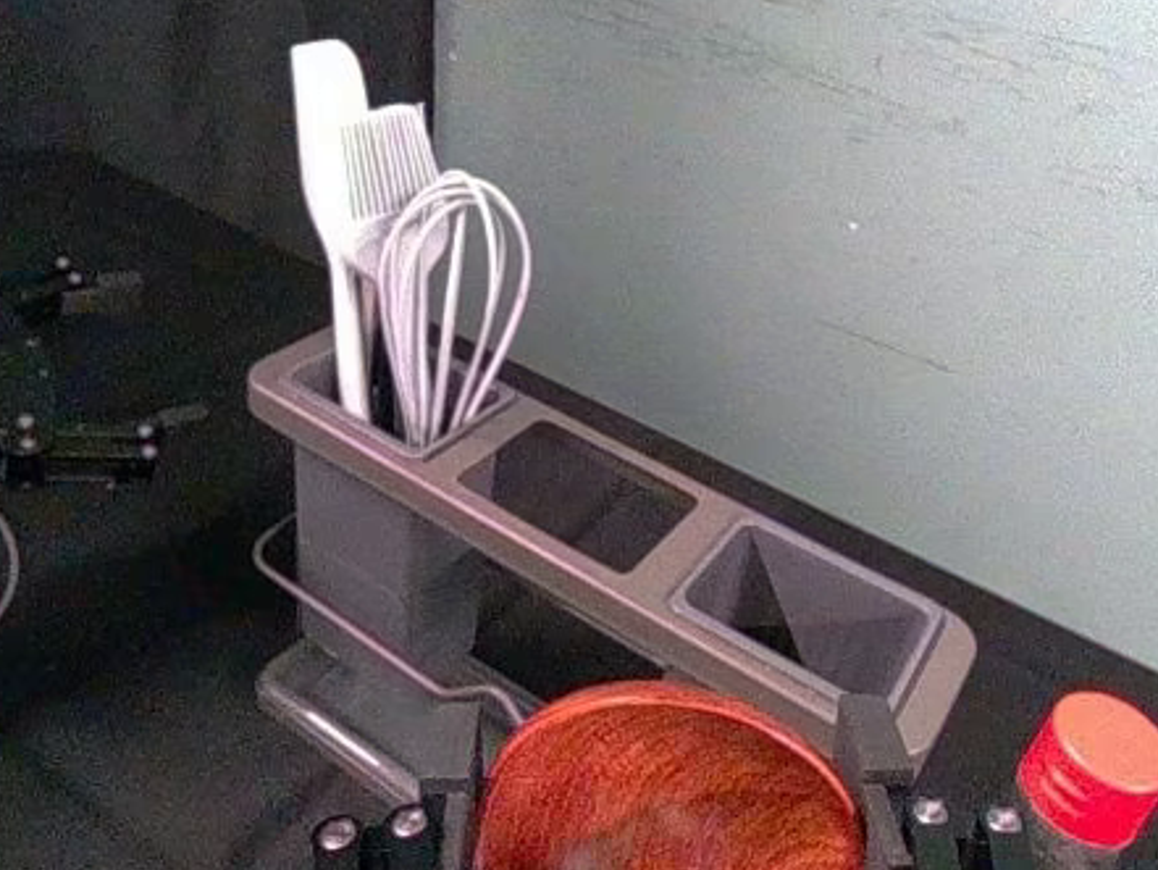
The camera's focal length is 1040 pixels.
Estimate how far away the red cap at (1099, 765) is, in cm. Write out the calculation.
Physical size ≈ 3.4 cm
Edges: (1059, 826), (1136, 710)
Apparent size = √((1136 - 1059)² + (826 - 710)²) = 139 px
Depth = focal length · physical size / apparent size = 1040 · 3.4 / 139 = 25.4 cm
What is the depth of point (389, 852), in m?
0.132
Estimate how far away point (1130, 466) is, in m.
0.770
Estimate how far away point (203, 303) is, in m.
0.684
